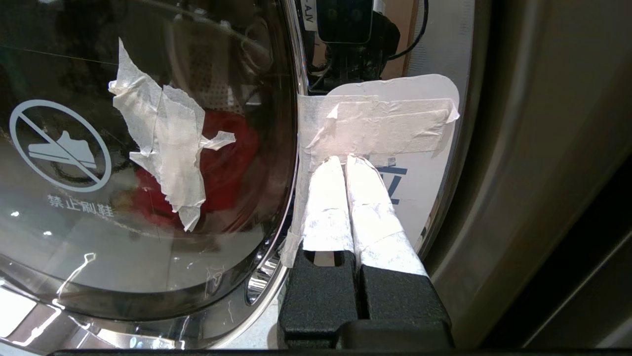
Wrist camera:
- depth to point 608,340: 15.3 centimeters
- Distance (point 125,331, point 204,317): 6.9 centimeters
- estimated depth of point 125,331: 25.4 centimeters
- point 424,145 or point 204,317 in front: Point 424,145
- distance from camera to point 528,279: 16.5 centimeters
- Euclidean distance point 424,145 to point 528,279: 9.7 centimeters
- distance point 575,165 to point 608,340: 10.0 centimeters
